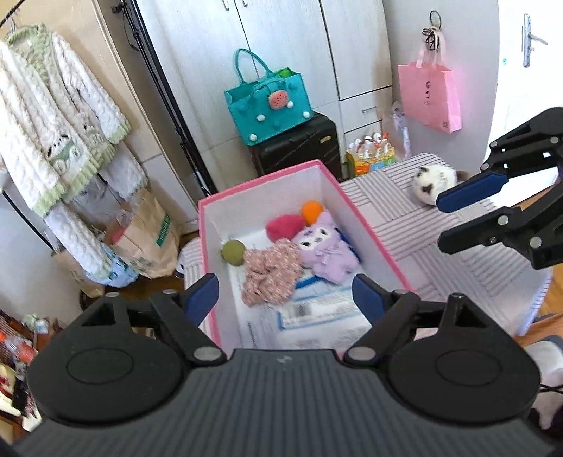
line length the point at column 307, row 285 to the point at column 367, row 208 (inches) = 7.7
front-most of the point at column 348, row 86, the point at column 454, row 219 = point at column 454, row 219
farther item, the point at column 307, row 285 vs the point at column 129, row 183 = point at column 129, row 183
